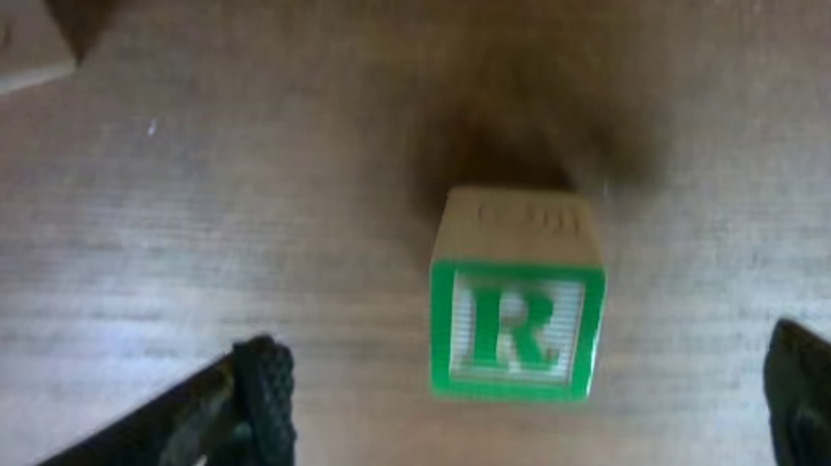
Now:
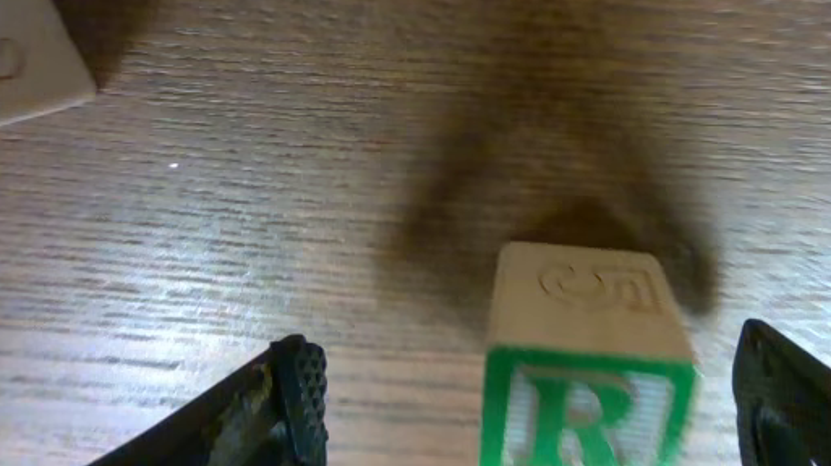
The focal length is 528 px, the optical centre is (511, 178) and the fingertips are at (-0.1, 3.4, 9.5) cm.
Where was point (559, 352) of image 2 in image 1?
[492, 264]
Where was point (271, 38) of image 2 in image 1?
[236, 13]
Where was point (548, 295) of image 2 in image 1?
[484, 223]
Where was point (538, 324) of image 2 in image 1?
[475, 244]
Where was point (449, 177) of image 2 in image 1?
[401, 132]
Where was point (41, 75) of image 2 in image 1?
[25, 46]
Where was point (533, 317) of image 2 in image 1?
[471, 240]
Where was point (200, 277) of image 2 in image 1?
[178, 234]
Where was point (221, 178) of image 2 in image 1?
[195, 141]
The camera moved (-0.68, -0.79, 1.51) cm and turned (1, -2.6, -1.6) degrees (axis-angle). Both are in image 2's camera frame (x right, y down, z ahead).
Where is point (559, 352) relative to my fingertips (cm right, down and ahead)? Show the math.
Same point in image 1: (492, 264)
Lens distortion: small
Without the rotation = (492, 264) rotated by (-1, 2.6, 1.6) degrees = (513, 273)
Disparity in y = 273 - 352 = -79 px
Pixels from centre = 273 - 178 = 95 px
Depth = (focal length * move down - pixels from centre * move ahead) / disparity = (528 * (-0.79) - 95 * 1.51) / (-79) = (-417.12 - 143.45) / (-79) = -560.57 / (-79) = 7.1 cm
Right of the camera = (x - centre x) * depth / focal length = (559 - 511) * 7.1 / 528 = 0.6 cm
Down from the camera = (y - centre y) * depth / focal length = (352 - 178) * 7.1 / 528 = 2.3 cm
From the fingertips = (right, down, depth) - fingertips = (0.6, 2.3, 7.1) - (-0.1, 3.4, 9.5) = (0.7, -1.1, -2.4) cm
Is that point where the fingertips would close? no
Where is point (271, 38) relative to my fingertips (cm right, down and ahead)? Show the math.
Same point in image 1: (236, 13)
Lens distortion: small
Without the rotation = (236, 13) rotated by (-1, 2.6, 1.6) degrees = (272, 19)
Disparity in y = 19 - 38 = -19 px
Pixels from centre = 19 - 178 = -159 px
Depth = (focal length * move down - pixels from centre * move ahead) / disparity = (528 * (-0.79) - (-159) * 1.51) / (-19) = (-417.12 - (-240.09)) / (-19) = -177.03 / (-19) = 9.3 cm
Right of the camera = (x - centre x) * depth / focal length = (271 - 511) * 9.3 / 528 = -4.2 cm
Down from the camera = (y - centre y) * depth / focal length = (38 - 178) * 9.3 / 528 = -2.5 cm
From the fingertips = (right, down, depth) - fingertips = (-4.2, -2.5, 9.3) - (-0.1, 3.4, 9.5) = (-4.1, -5.9, -0.2) cm
Is that point where the fingertips would close? no
